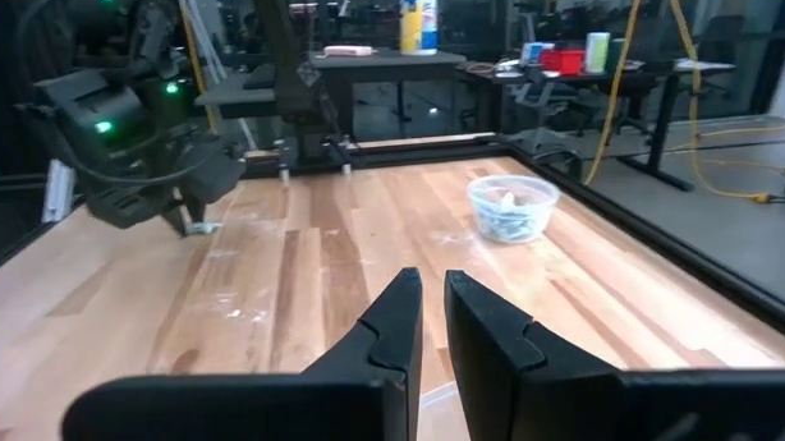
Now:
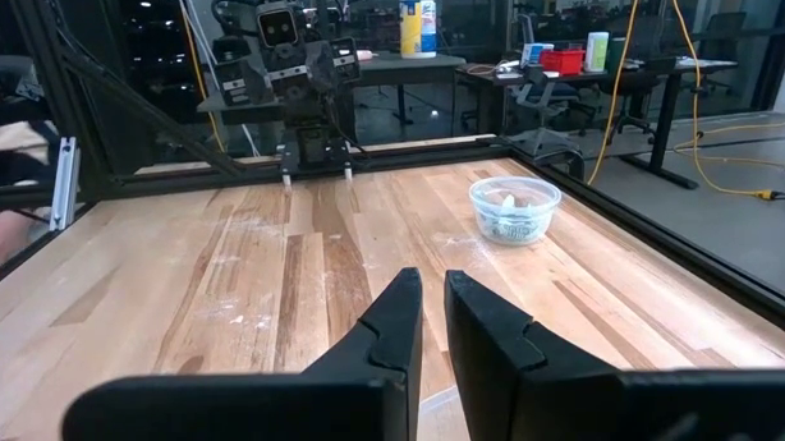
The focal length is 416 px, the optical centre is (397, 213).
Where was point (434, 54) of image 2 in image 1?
[434, 51]
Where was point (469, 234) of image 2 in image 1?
[467, 232]
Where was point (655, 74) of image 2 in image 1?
[654, 76]
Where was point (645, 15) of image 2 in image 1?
[646, 17]
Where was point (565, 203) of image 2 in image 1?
[563, 203]
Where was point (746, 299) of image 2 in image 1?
[740, 300]
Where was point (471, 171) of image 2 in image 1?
[469, 169]
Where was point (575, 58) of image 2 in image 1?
[575, 58]
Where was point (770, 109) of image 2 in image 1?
[767, 112]
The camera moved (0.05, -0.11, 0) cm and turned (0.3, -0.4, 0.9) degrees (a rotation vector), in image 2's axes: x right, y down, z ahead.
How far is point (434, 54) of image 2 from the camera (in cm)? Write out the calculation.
Match in image 1: (434, 51)
Lens distortion: small
With the camera's turn undone = (434, 51) rotated by (-0.3, 0.4, -0.9) degrees = (434, 53)
Disparity in y = 53 - 54 = -1 px, too small to triangulate
Depth by eye ≈ 135.0 cm
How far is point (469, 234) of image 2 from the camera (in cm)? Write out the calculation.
Match in image 1: (467, 232)
Lens distortion: small
With the camera's turn undone = (467, 232) rotated by (-0.3, 0.4, -0.9) degrees = (470, 233)
Disparity in x = 470 - 469 = 1 px, too small to triangulate
Depth by eye ≈ 51.9 cm
